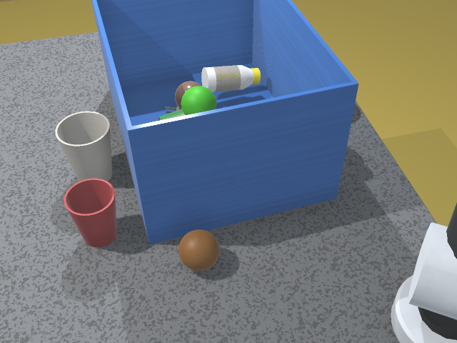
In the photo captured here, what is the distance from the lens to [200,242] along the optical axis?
72.4 cm

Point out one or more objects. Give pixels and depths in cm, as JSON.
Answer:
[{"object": "cup", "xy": [91, 153], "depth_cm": 81.4}, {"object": "ball", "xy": [198, 250], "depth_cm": 72.1}]

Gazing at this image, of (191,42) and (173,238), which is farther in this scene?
(191,42)

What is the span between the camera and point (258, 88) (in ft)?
3.45

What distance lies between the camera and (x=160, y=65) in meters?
1.05

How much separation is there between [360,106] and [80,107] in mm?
1590

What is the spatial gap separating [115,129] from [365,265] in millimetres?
497

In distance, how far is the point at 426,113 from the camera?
2316 mm

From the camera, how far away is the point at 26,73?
1.10 m

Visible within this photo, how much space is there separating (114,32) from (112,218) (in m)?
0.39

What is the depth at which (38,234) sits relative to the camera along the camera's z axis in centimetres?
80.9

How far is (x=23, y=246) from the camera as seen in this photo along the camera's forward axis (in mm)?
792

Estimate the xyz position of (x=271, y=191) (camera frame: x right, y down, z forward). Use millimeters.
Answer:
(63, 29, 792)

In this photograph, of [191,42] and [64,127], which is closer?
[64,127]

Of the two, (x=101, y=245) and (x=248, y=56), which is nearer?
(x=101, y=245)

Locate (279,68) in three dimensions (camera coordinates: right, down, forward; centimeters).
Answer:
(9.1, -18.3, 96.0)

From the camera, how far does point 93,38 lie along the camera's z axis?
3.928 feet

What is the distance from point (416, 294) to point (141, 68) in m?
0.68
